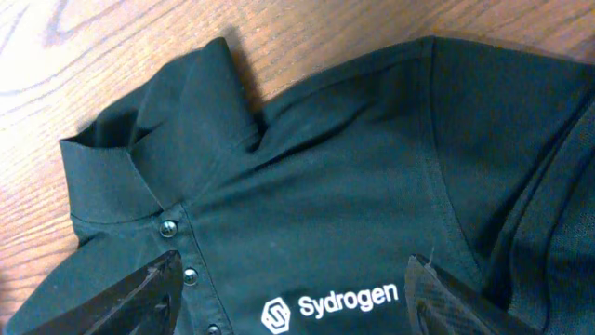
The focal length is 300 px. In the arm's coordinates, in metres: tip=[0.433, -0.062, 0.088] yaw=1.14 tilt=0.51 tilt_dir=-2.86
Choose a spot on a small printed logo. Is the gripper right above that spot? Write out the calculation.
Small printed logo: pixel (275, 311)
Spot straight below the gripper: (349, 216)
Offset right in the picture ≈ -0.049 m
Offset up in the picture ≈ -0.069 m
Picture right, in the arm's axes = (cos(yaw), sin(yaw)) = (cos(1.14), sin(1.14)) = (0.418, 0.909)
Picture up, in the arm's axes = (-sin(yaw), cos(yaw)) = (-0.909, 0.418)
Move = offset right × picture right + offset up × picture up = -0.049 × (0.418, 0.909) + (-0.069) × (-0.909, 0.418) = (0.042, -0.073) m
Goal = tip + move = (0.433, -0.062) + (0.042, -0.073) = (0.475, -0.135) m
Length of the move = √(0.042² + (-0.073)²) = 0.084 m
Lined up (within 0.02 m)? 0.084 ≥ 0.02, so no
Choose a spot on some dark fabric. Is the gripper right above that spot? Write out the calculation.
Dark fabric: pixel (418, 154)
Spot straight below the gripper: (349, 216)
Offset right in the picture ≈ 0.038 m
Offset up in the picture ≈ 0.039 m
Picture right, in the arm's axes = (cos(yaw), sin(yaw)) = (cos(1.14), sin(1.14)) = (0.418, 0.909)
Picture up, in the arm's axes = (-sin(yaw), cos(yaw)) = (-0.909, 0.418)
Move = offset right × picture right + offset up × picture up = 0.038 × (0.418, 0.909) + 0.039 × (-0.909, 0.418) = (-0.020, 0.051) m
Goal = tip + move = (0.433, -0.062) + (-0.020, 0.051) = (0.413, -0.011) m
Length of the move = √((-0.020)² + 0.051²) = 0.055 m
Lined up (within 0.02 m)? 0.055 ≥ 0.02, so no
